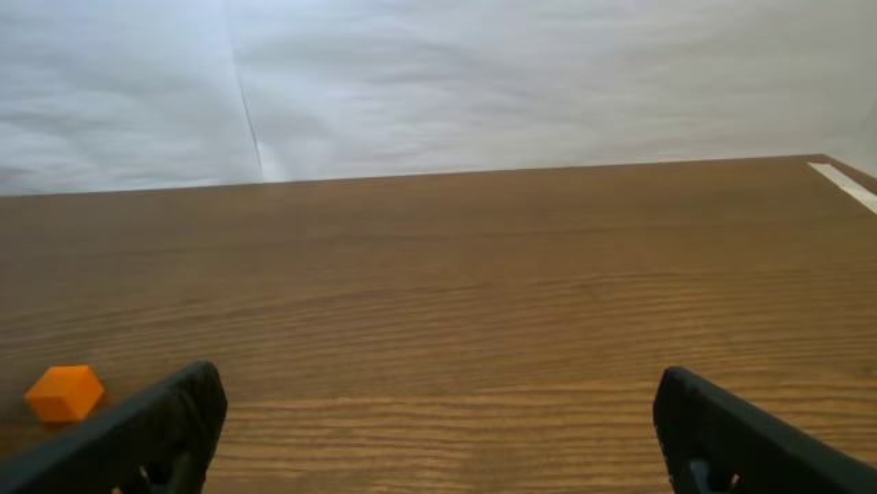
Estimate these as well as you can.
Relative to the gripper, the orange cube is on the left.
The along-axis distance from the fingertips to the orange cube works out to 5 inches.
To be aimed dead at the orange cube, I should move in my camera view down.
